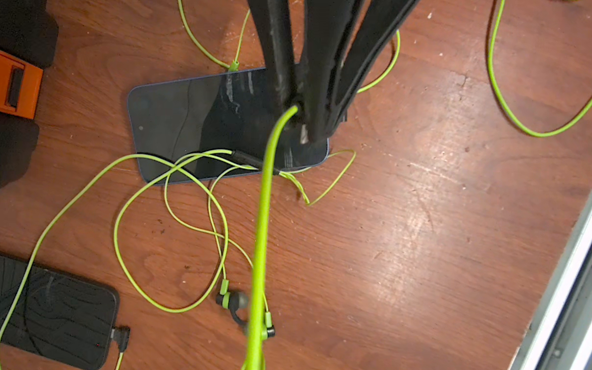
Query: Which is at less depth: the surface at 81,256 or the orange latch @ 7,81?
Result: The orange latch @ 7,81.
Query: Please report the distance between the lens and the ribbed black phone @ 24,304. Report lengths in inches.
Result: 9.7 in.
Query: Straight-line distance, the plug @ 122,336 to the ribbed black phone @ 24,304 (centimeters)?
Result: 9.0 cm.
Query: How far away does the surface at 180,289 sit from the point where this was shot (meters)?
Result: 0.262 m.
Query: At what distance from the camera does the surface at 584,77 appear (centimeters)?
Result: 27.8 cm.
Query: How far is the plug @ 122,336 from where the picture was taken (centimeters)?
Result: 25.4 cm.
